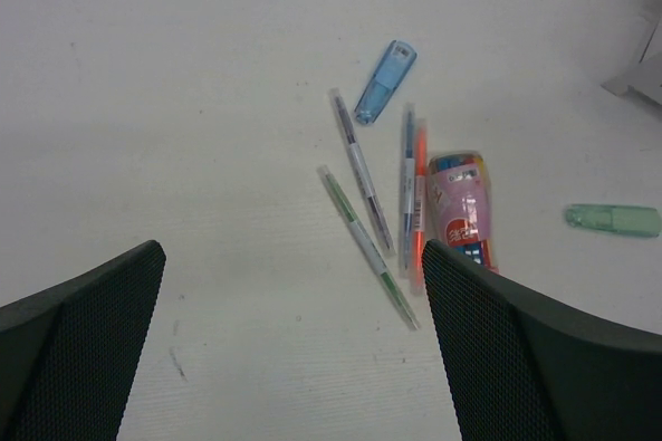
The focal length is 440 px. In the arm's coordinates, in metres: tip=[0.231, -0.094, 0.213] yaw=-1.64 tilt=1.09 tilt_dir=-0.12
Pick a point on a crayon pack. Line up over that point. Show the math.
Crayon pack: at (459, 205)
Where the gripper would land: (273, 290)
Gap right in the image ~ 0.141 m
Gap up in the image ~ 0.063 m
Image right, in the arm's axes = (cos(yaw), sin(yaw)) = (cos(-1.64), sin(-1.64)) = (-0.069, -0.998)
Image up, in the arm's axes = (-sin(yaw), cos(yaw)) = (0.998, -0.069)
Move = gap right * image right + gap up * image up = 0.141 * (-0.069, -0.998) + 0.063 * (0.998, -0.069) = (0.053, -0.145) m
Target = tip + move = (0.231, -0.094) + (0.053, -0.145) = (0.284, -0.239) m
Length of the move = sqrt(0.053**2 + (-0.145)**2) = 0.154 m
Lined up before moving (within 0.02 m)? 0.154 >= 0.02, so no
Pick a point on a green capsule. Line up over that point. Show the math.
Green capsule: at (614, 220)
Where the gripper would land: (273, 290)
Gap right in the image ~ 0.300 m
Gap up in the image ~ 0.061 m
Image right, in the arm's axes = (cos(yaw), sin(yaw)) = (cos(-1.64), sin(-1.64)) = (-0.069, -0.998)
Image up, in the arm's axes = (-sin(yaw), cos(yaw)) = (0.998, -0.069)
Move = gap right * image right + gap up * image up = 0.300 * (-0.069, -0.998) + 0.061 * (0.998, -0.069) = (0.040, -0.304) m
Target = tip + move = (0.231, -0.094) + (0.040, -0.304) = (0.271, -0.398) m
Length of the move = sqrt(0.040**2 + (-0.304)**2) = 0.307 m
Lined up before moving (within 0.02 m)? 0.307 >= 0.02, so no
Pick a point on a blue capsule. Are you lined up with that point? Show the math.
Blue capsule: at (385, 82)
Where the gripper would land: (273, 290)
Gap right in the image ~ 0.094 m
Gap up in the image ~ 0.179 m
Image right, in the arm's axes = (cos(yaw), sin(yaw)) = (cos(-1.64), sin(-1.64)) = (-0.069, -0.998)
Image up, in the arm's axes = (-sin(yaw), cos(yaw)) = (0.998, -0.069)
Move = gap right * image right + gap up * image up = 0.094 * (-0.069, -0.998) + 0.179 * (0.998, -0.069) = (0.172, -0.106) m
Target = tip + move = (0.231, -0.094) + (0.172, -0.106) = (0.403, -0.200) m
Length of the move = sqrt(0.172**2 + (-0.106)**2) = 0.202 m
Lined up (within 0.02 m)? 0.202 >= 0.02, so no
